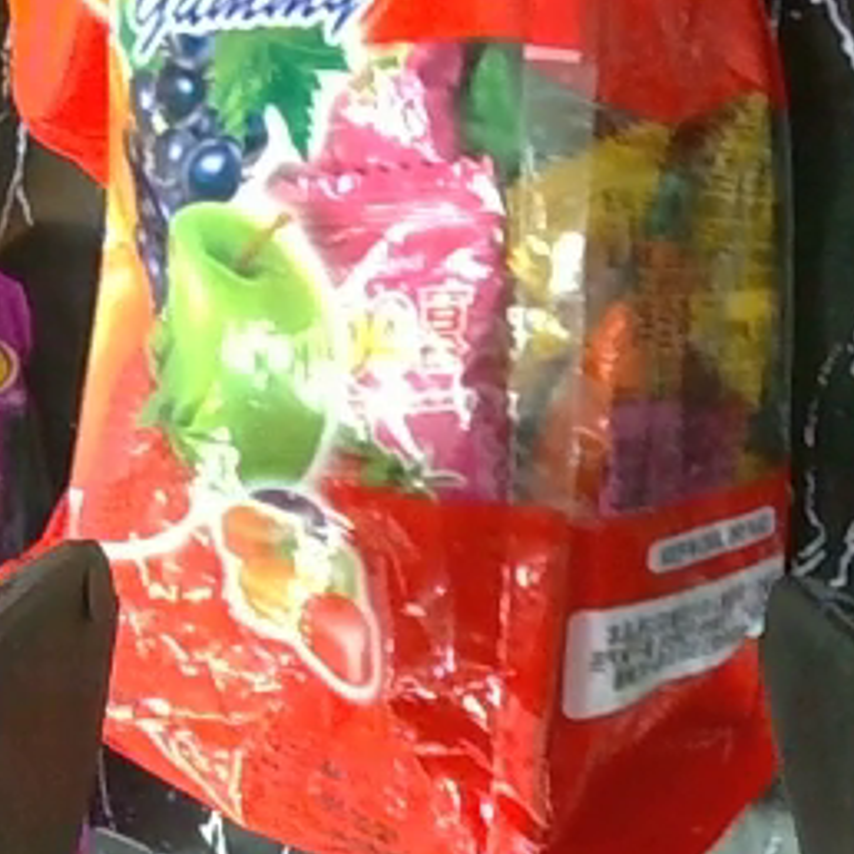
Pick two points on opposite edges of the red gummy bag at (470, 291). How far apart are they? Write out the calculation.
Actual size: about 9.3 cm
Endpoints: (100, 291), (782, 291)
Apparent size = 782 - 100 = 682 px
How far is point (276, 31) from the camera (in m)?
0.146
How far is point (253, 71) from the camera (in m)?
0.148
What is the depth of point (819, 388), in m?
0.186
